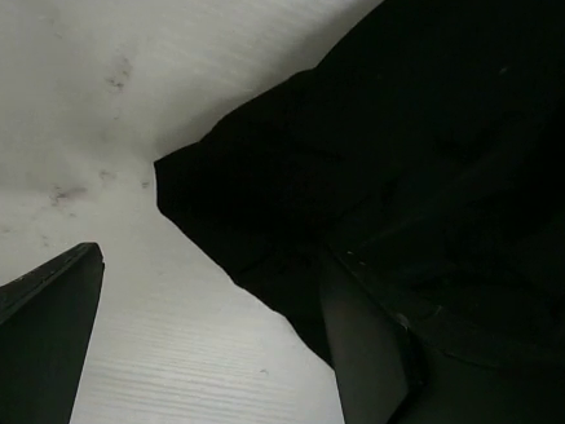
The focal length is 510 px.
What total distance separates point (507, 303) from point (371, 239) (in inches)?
2.37

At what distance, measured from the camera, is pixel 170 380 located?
8.15 inches

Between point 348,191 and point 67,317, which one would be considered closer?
point 67,317

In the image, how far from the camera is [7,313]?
0.086 meters

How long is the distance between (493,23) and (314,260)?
92 millimetres

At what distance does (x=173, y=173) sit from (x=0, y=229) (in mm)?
62

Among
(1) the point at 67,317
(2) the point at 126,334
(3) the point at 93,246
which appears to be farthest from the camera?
(2) the point at 126,334

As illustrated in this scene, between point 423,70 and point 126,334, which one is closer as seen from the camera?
point 423,70

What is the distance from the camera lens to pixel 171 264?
178 mm

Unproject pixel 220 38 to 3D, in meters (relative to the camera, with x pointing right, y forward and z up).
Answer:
(-0.018, 0.141, 0.049)

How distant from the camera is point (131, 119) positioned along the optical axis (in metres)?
0.149

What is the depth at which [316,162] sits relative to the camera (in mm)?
163

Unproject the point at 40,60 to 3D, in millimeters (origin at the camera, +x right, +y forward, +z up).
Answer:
(-68, 136, 43)

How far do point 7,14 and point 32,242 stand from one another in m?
0.074

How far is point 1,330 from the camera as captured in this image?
0.262 ft

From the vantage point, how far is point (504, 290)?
0.193 m

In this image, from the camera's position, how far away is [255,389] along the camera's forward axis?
217mm

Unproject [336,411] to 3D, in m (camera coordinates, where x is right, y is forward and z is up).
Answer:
(0.024, 0.231, -0.089)

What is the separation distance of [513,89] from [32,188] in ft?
0.499

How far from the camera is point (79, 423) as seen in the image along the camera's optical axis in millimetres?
213

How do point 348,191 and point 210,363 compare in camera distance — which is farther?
point 210,363

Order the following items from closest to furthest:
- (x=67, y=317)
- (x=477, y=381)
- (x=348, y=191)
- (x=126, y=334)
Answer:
(x=477, y=381) → (x=67, y=317) → (x=348, y=191) → (x=126, y=334)
